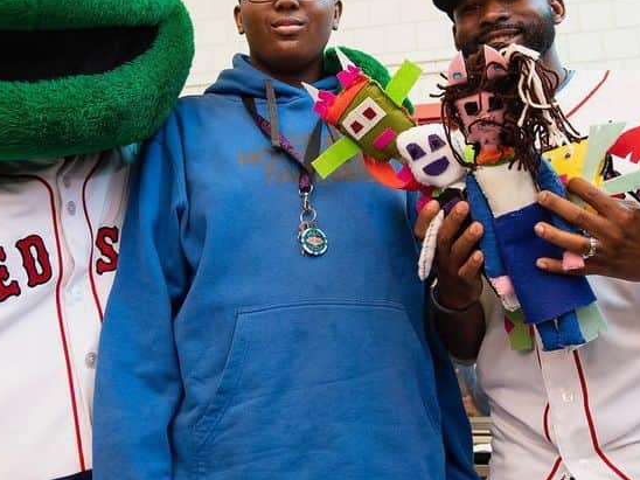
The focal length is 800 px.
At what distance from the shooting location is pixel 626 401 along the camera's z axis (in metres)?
1.20

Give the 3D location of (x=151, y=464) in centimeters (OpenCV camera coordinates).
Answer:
(-22, 29, 105)

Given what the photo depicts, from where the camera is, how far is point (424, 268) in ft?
3.62

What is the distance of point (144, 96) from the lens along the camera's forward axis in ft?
3.81

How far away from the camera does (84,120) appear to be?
110 centimetres

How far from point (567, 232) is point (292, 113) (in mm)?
479

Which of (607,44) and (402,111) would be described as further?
(607,44)

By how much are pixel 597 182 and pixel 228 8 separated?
3.60m

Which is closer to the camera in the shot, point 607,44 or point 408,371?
point 408,371

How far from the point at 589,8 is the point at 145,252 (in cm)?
352

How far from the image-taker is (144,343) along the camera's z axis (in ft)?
3.63

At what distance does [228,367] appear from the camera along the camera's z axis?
1.09 meters

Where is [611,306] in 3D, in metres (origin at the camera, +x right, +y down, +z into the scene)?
(0.42, 0.09, 1.25)

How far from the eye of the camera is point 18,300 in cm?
112

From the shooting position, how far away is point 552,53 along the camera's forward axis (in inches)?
56.2

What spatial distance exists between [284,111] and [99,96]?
0.33m

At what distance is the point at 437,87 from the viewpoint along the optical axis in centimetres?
114

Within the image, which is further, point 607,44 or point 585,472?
point 607,44

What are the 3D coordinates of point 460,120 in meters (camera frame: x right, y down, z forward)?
(0.19, -0.16, 1.11)

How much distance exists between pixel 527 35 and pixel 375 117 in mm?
421

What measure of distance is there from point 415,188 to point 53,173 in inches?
22.0
